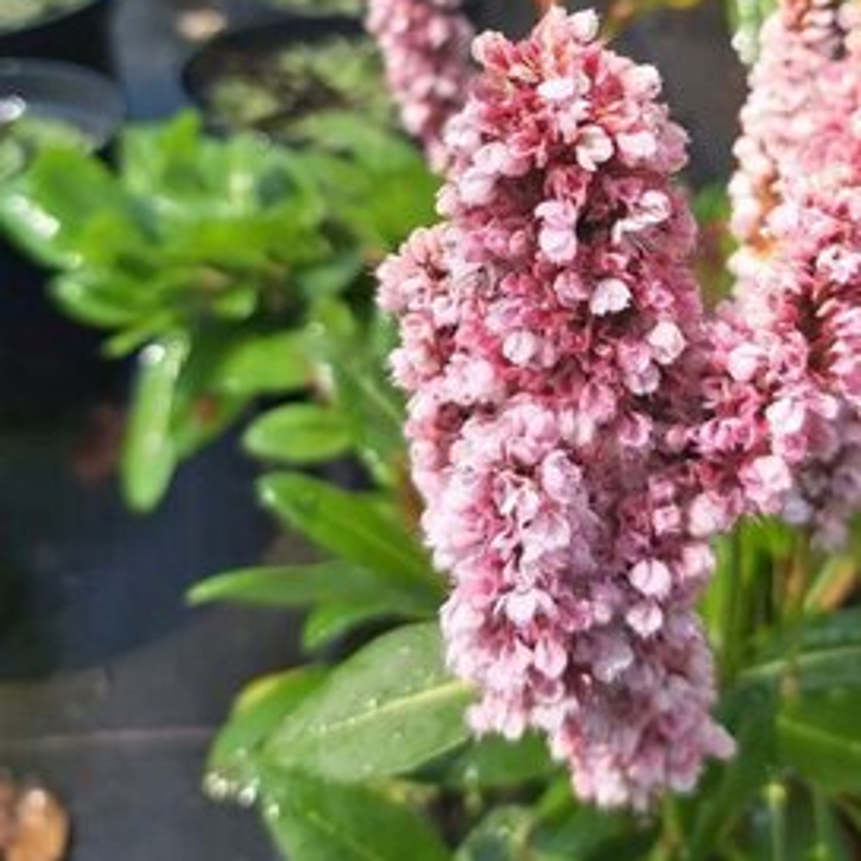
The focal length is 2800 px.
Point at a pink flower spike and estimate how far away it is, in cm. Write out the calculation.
Location: (565, 416)
Opposite edges: (539, 23), (596, 802)
Size in the image = √((596 - 539)² + (802 - 23)²) = 781 px
Actual size ≈ 7.8 cm
Depth = focal length × actual size / size in the image = 2800 × 7.8 / 781 = 28.0 cm
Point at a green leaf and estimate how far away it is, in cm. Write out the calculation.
Location: (314, 590)
Opposite edges: (197, 584), (425, 599)
Size in the image = √((425 - 197)² + (599 - 584)²) = 228 px
Actual size ≈ 3.3 cm
Depth = focal length × actual size / size in the image = 2800 × 3.3 / 228 = 40.5 cm
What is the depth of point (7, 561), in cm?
55.5
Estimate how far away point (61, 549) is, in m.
0.56
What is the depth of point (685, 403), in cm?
28.4
